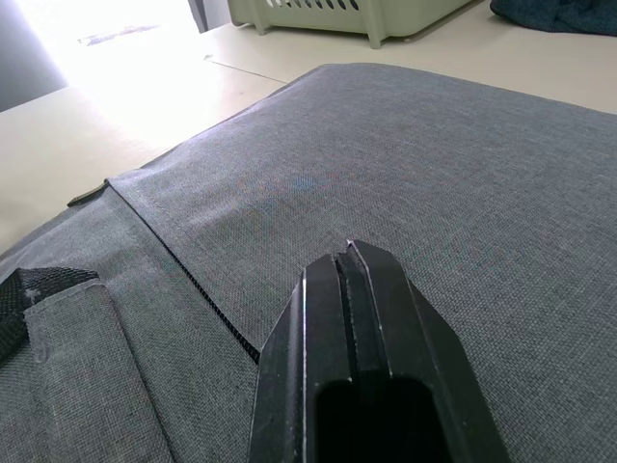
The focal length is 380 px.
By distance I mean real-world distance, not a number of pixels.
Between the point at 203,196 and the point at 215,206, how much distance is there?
1.3 cm

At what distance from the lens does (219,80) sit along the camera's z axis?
418 mm

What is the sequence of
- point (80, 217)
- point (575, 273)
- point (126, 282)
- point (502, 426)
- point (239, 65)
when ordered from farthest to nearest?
point (239, 65) > point (80, 217) > point (126, 282) > point (575, 273) > point (502, 426)

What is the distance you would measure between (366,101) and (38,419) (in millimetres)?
190

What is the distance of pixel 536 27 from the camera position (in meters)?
0.342

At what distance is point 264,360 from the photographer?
6.6cm

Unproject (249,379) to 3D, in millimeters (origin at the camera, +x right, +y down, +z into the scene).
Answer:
(-14, 35, 90)

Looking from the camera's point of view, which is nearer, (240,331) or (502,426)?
(502,426)

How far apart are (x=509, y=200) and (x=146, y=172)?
0.579 ft

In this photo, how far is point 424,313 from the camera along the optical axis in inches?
2.73

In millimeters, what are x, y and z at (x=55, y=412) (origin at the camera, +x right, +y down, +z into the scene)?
(-63, 44, 93)

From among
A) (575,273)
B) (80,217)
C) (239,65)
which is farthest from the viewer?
(239,65)

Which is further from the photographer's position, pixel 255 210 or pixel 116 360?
pixel 255 210

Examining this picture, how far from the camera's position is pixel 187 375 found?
0.310ft

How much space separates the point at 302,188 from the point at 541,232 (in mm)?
84

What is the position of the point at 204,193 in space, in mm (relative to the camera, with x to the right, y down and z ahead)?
(-45, -17, 164)

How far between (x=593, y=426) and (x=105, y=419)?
0.338 feet

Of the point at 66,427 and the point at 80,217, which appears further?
the point at 80,217

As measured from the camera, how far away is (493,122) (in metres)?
0.166

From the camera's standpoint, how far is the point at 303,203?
143 mm

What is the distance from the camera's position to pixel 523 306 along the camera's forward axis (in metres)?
0.095

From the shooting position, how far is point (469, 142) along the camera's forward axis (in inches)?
6.13
